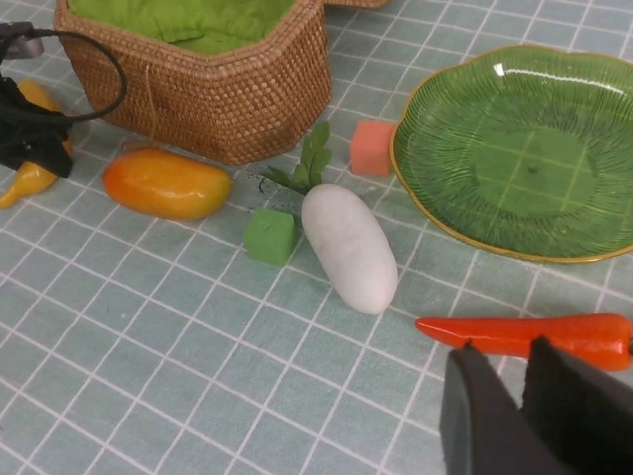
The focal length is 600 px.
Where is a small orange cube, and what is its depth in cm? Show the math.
Position in the image: (372, 136)
Edge pixels: (369, 175), (374, 121)
Size in pixels = √((374 - 369)² + (175 - 121)²) = 54 px
Actual size ≈ 5.0 cm
Distance from the camera = focal length × actual size / size in pixels = 600 × 5.0 / 54 = 55.6 cm
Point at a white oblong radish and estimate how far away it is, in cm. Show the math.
Position in the image: (343, 231)
Edge pixels: (318, 185), (385, 309)
Size in pixels = √((385 - 318)² + (309 - 185)²) = 141 px
Actual size ≈ 11.9 cm
Distance from the camera = focal length × actual size / size in pixels = 600 × 11.9 / 141 = 50.6 cm
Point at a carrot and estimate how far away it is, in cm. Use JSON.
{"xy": [592, 335], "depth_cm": 41.1}
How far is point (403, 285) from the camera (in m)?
0.500
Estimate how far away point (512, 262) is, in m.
0.493
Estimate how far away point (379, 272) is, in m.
0.457
